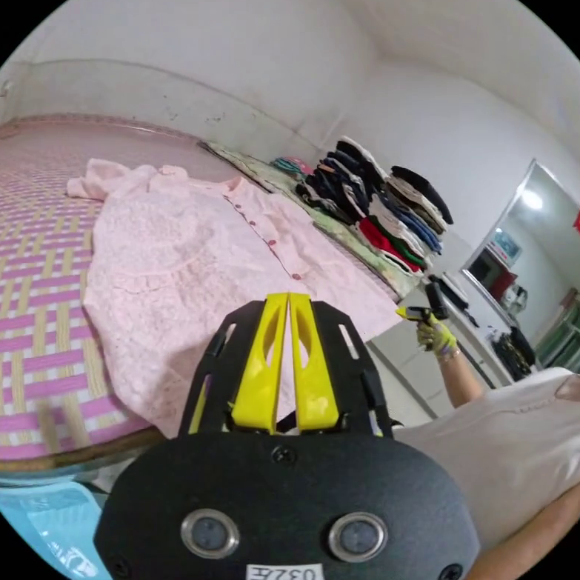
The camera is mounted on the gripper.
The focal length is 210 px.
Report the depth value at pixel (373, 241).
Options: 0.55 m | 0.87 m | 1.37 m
0.87 m
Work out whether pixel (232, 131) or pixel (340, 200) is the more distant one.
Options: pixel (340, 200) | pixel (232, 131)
pixel (232, 131)
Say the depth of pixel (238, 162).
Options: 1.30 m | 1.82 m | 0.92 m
1.30 m
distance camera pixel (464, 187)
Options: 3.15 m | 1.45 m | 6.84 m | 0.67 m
1.45 m
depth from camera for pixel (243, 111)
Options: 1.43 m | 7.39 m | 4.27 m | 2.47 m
1.43 m
